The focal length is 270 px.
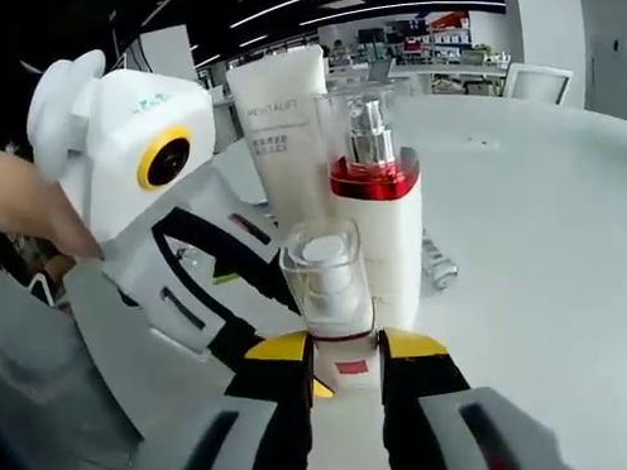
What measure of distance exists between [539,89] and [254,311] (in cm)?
126.5

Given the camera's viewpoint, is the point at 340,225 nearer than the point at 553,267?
Yes

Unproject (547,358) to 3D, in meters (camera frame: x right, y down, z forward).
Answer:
(0.157, 0.092, 0.116)

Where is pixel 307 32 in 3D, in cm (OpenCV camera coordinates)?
(-24.5, -400.6, 418.4)

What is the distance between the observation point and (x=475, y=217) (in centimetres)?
25.4

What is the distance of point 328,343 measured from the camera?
107 mm

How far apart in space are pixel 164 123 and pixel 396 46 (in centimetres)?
509.8

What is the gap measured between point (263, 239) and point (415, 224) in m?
0.081

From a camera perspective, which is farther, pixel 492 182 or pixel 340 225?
pixel 492 182

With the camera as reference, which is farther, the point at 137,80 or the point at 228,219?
the point at 228,219

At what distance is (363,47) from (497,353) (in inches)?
206.57

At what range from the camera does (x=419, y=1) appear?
3247mm

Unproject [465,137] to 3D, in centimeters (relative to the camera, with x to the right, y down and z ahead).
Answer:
(30.0, -19.3, 44.1)

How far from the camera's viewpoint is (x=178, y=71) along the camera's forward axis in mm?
3371

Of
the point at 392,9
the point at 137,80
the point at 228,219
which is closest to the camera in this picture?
the point at 137,80

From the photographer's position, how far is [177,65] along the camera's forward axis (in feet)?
10.892

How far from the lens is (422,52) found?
355.8 centimetres

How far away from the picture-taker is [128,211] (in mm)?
84

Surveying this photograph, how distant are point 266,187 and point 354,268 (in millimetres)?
91

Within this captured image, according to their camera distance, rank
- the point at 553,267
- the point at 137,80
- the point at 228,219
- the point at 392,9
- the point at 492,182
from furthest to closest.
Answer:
the point at 392,9 → the point at 492,182 → the point at 553,267 → the point at 228,219 → the point at 137,80

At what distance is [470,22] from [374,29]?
185.2 centimetres

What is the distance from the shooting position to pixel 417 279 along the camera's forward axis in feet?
0.501

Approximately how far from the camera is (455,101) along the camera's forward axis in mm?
713
